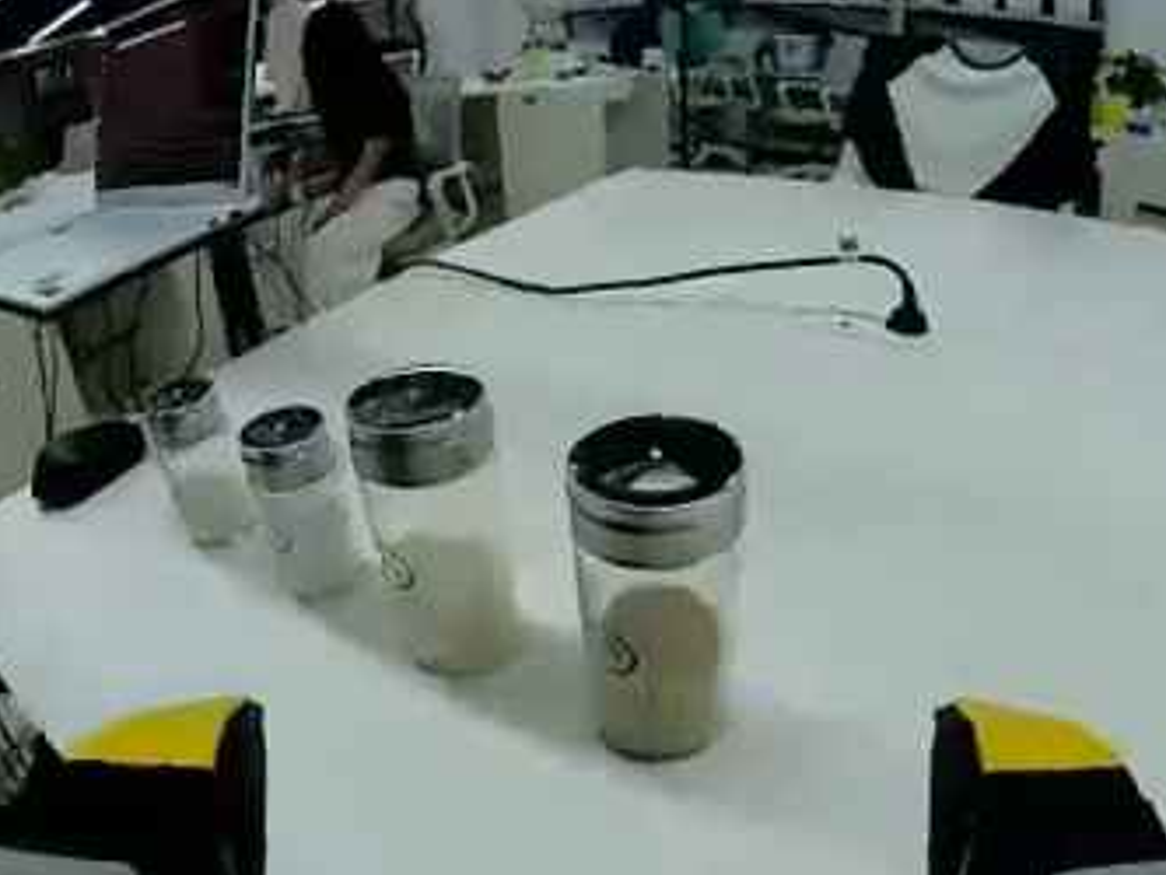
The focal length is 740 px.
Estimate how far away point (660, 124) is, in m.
4.10
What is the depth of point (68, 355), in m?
1.68
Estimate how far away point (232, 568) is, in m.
0.36
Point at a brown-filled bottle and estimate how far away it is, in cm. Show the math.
Location: (653, 586)
Opposite edges: (575, 588), (737, 588)
Apparent size = 737 − 575 = 162 px
Physical size ≈ 5.1 cm
Distance = focal length × physical size / apparent size = 740 × 5.1 / 162 = 23.3 cm
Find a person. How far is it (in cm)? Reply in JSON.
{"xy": [344, 148], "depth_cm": 207.4}
